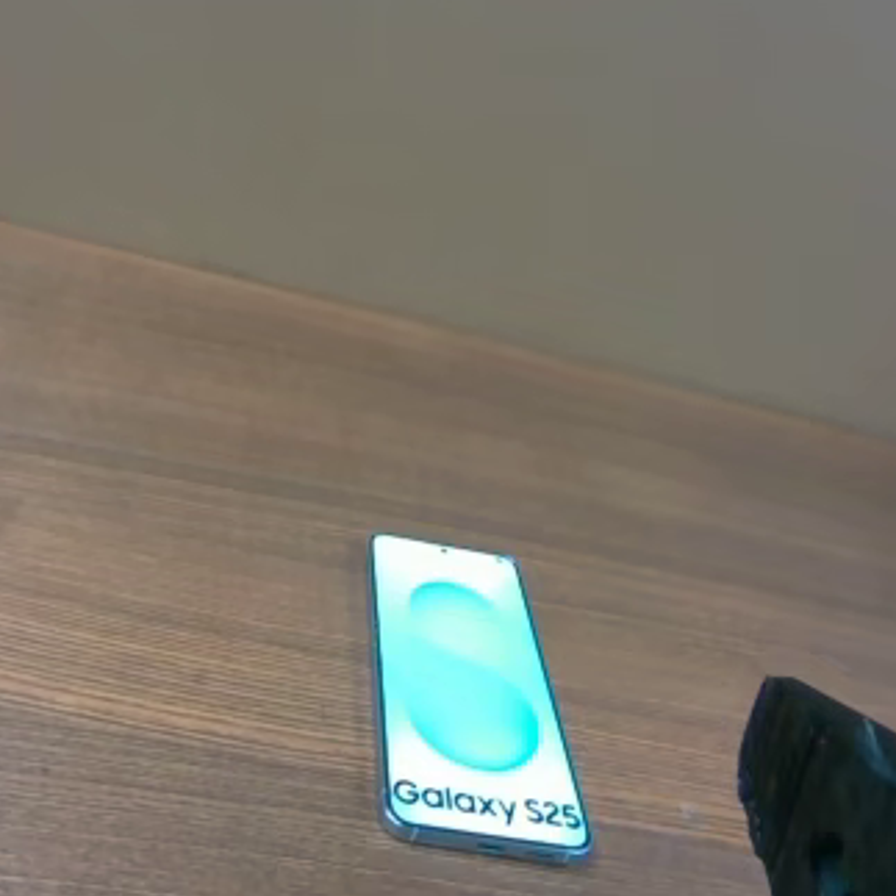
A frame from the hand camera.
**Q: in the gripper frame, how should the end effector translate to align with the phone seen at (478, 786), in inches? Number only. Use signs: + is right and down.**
[+2.1, +6.9]

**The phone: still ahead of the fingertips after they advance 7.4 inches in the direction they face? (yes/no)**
No

